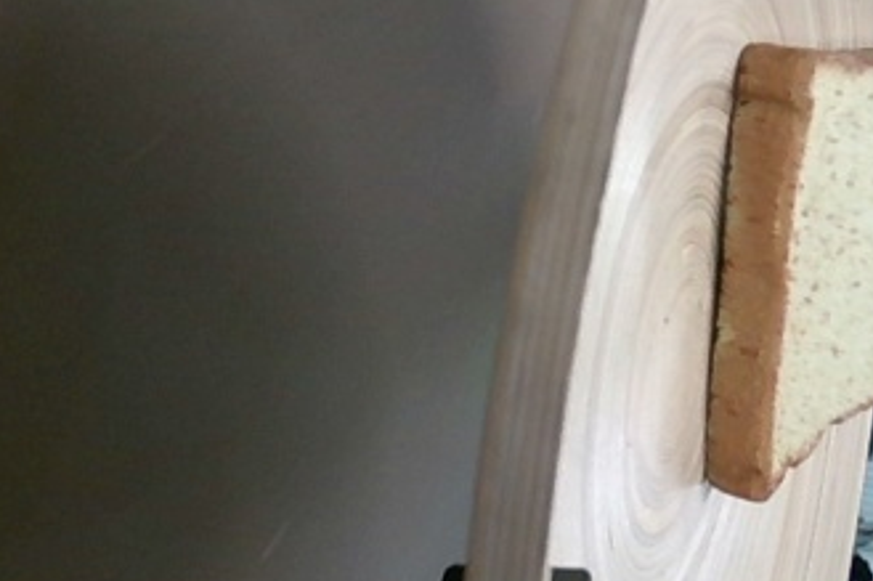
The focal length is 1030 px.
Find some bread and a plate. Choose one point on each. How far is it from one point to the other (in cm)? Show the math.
Bread: at (823, 256), depth ≈ 22.4 cm
Plate: at (624, 388), depth ≈ 18.3 cm
Difference across the image ≈ 5.1 cm
Depth difference = 22.4 - 18.3 = 4.1 cm
Straight-line distance = √(difference across the image² + depth difference²) = √(5.1² + 4.1²) = 6.5 cm
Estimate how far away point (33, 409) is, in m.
0.190
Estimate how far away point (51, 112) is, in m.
0.188
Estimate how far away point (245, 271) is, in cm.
24.9
